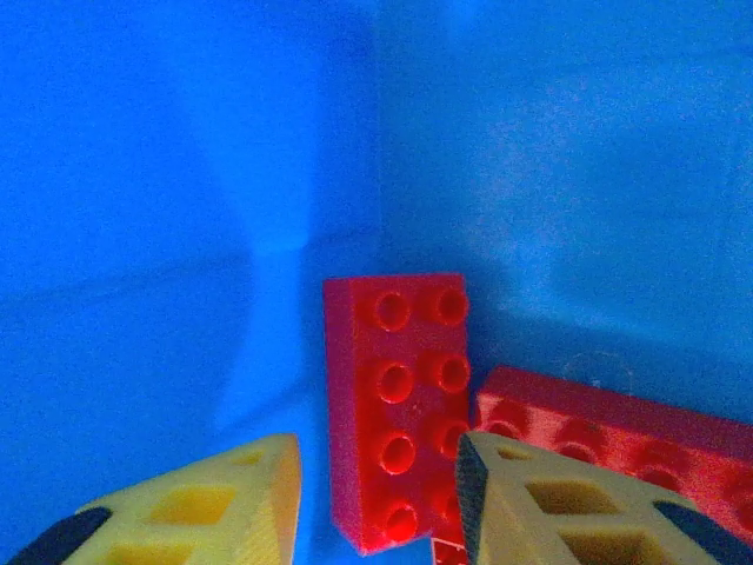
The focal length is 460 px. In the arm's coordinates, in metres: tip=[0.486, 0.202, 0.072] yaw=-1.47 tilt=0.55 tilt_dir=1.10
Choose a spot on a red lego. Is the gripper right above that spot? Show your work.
Red lego: at (694, 453)
Where the gripper would land: (428, 405)
Gap right in the image ≈ 0.056 m
Gap up in the image ≈ 0.000 m
Image right, in the arm's axes = (cos(yaw), sin(yaw)) = (cos(-1.47), sin(-1.47)) = (0.101, -0.995)
Image up, in the arm's axes = (-sin(yaw), cos(yaw)) = (0.995, 0.101)
Move = gap right × image right + gap up × image up = 0.056 × (0.101, -0.995) + 0.000 × (0.995, 0.101) = (0.006, -0.056) m
Target = tip + move = (0.486, 0.202) + (0.006, -0.056) = (0.492, 0.146) m
Length of the move = √(0.006² + (-0.056)²) = 0.056 m
Lined up (within 0.02 m)? 0.056 ≥ 0.02, so no
